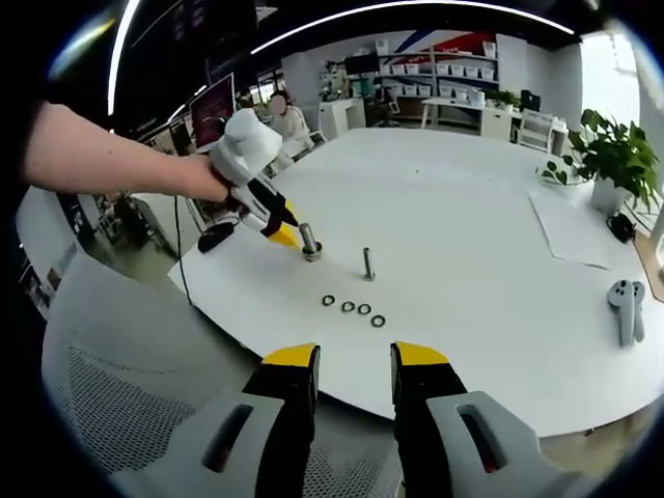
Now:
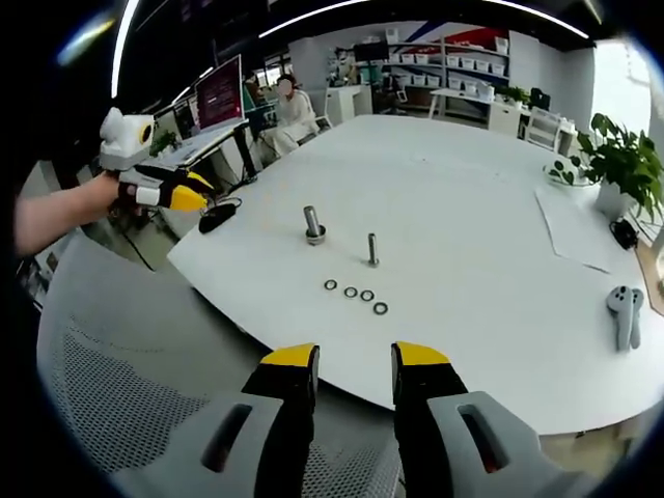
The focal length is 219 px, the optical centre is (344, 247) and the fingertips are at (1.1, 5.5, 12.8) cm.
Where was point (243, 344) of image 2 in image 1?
[245, 360]
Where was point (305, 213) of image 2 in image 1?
[301, 230]
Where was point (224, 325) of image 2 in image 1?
[227, 342]
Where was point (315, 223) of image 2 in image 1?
[311, 240]
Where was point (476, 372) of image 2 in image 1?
[477, 377]
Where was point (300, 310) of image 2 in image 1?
[299, 326]
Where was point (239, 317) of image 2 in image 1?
[240, 334]
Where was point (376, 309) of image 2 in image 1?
[374, 322]
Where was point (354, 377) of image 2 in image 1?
[355, 389]
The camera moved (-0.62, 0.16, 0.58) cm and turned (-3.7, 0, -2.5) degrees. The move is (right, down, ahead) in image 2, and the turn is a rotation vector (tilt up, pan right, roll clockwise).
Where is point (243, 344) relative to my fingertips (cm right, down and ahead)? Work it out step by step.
Same point in image 1: (245, 360)
Lens distortion: too large to triangulate
Depth ~ 26.7 cm
Right of the camera ~ -14.5 cm
Down from the camera ~ 14.0 cm
Offset = (right, down, depth) - fingertips = (-14.5, 14.0, 26.7) - (1.1, 5.5, 12.8) = (-15.6, 8.5, 13.9) cm
Would the fingertips close on that exact spot? no
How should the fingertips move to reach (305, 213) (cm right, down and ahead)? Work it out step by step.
Same point in image 1: (301, 230)
Lens distortion: small
With the camera's turn undone = (301, 230) rotated by (3.7, 0, 2.5) degrees = (302, 214)
Shift in x = 302 - 305 = -3 px, too small to triangulate
Depth ~ 34.5 cm
Right of the camera ~ -6.3 cm
Down from the camera ~ -5.6 cm
Offset = (right, down, depth) - fingertips = (-6.3, -5.6, 34.5) - (1.1, 5.5, 12.8) = (-7.4, -11.1, 21.7) cm
Would the fingertips close on that exact spot? no
